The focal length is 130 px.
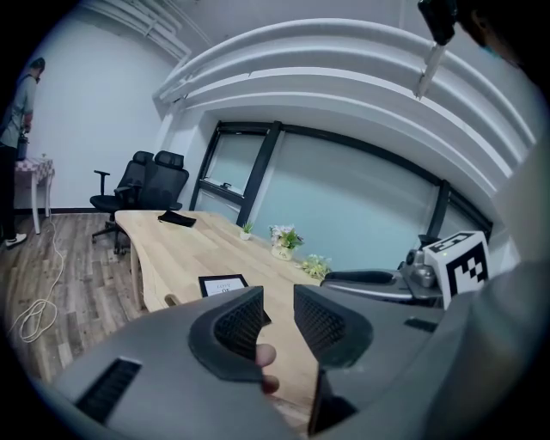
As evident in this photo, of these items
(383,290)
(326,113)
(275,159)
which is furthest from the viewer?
(275,159)

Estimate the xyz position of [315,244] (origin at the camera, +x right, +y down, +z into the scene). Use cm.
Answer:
(34.5, 20.8, 112.0)

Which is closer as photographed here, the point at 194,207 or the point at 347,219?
the point at 347,219

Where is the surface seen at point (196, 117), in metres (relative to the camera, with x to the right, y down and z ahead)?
(-1.057, -1.365, 1.259)

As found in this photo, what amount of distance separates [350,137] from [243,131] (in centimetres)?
113.9

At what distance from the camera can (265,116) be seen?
1.083 meters

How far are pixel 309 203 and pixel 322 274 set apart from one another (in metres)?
0.674

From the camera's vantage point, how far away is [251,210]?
1.331m

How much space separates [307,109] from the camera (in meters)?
0.786

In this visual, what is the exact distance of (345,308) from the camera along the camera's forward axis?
2.39 inches

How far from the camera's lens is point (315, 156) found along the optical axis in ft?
3.544

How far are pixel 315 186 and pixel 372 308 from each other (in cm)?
114.0

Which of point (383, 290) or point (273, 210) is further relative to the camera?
point (273, 210)

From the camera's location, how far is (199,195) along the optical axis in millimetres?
1670

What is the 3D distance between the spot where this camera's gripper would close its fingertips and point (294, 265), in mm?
603

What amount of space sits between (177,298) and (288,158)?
128.4cm

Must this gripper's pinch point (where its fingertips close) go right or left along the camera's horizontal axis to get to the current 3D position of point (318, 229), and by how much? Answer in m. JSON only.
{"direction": "right", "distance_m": 0.354}

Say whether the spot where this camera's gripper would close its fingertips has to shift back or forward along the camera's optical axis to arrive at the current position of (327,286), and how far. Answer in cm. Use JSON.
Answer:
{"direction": "forward", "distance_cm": 2.6}

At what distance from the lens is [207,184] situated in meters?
1.533

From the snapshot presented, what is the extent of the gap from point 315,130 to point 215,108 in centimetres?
116.1

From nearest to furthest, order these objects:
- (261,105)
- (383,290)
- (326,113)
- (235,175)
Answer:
(383,290) < (326,113) < (261,105) < (235,175)

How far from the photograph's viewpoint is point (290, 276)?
56.7 cm

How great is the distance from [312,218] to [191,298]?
1030 mm

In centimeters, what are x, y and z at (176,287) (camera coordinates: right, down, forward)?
(-27.8, 18.3, 28.2)

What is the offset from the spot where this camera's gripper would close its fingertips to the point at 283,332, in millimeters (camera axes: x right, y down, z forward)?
(8, 241, 171)

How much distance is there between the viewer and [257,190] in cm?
128.1

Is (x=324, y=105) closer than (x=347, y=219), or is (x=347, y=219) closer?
(x=324, y=105)
